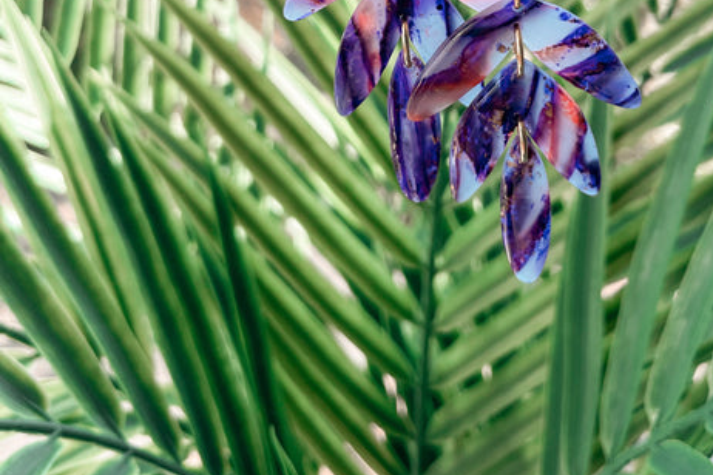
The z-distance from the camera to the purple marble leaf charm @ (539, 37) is 21.6 centimetres.
